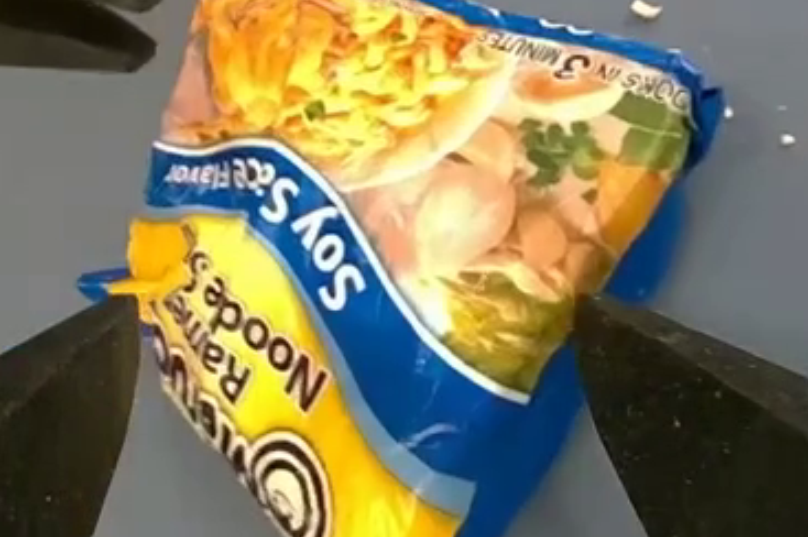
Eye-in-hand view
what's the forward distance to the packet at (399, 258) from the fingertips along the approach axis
1.5 cm
